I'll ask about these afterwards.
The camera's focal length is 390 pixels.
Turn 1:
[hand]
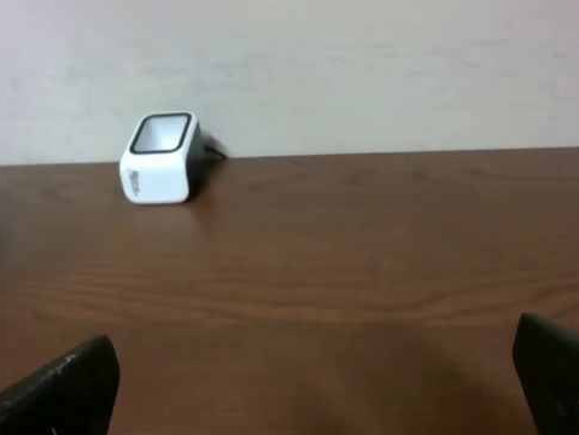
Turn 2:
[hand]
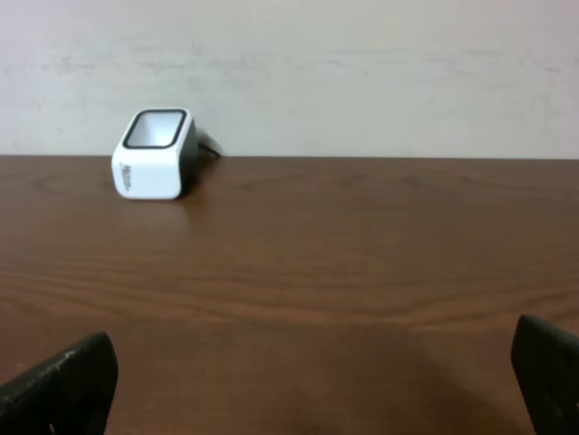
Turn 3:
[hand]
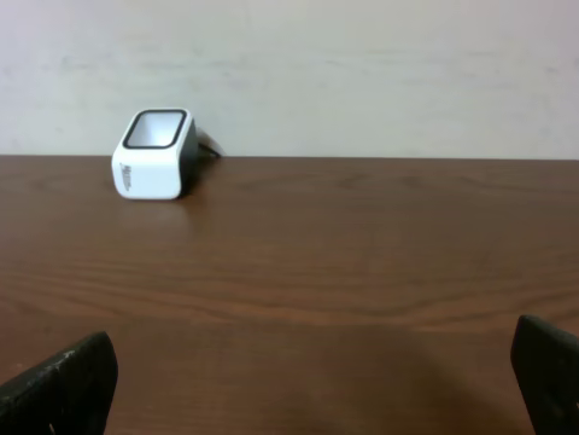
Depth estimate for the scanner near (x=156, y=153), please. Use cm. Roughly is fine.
49 centimeters
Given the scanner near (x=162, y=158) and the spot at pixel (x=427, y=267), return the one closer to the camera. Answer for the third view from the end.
The spot at pixel (x=427, y=267)
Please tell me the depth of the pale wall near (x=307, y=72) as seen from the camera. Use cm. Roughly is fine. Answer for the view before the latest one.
55 centimeters
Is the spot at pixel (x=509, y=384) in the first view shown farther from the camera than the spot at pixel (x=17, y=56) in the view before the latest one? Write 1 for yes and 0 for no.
0
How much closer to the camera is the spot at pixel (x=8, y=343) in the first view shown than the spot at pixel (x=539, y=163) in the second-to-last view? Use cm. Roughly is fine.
23 centimeters
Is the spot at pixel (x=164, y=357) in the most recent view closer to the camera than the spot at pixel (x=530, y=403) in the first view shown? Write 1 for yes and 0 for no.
0
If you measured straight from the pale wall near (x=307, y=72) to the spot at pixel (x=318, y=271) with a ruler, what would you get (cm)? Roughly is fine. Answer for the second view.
31 centimeters
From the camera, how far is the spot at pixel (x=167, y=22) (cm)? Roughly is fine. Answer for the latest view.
54 centimeters
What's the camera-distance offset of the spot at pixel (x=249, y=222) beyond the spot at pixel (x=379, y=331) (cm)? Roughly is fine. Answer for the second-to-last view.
15 centimeters
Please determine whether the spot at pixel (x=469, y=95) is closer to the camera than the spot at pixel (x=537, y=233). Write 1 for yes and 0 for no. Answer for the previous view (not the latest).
0
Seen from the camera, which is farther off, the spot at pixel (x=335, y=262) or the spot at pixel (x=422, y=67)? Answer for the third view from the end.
The spot at pixel (x=422, y=67)
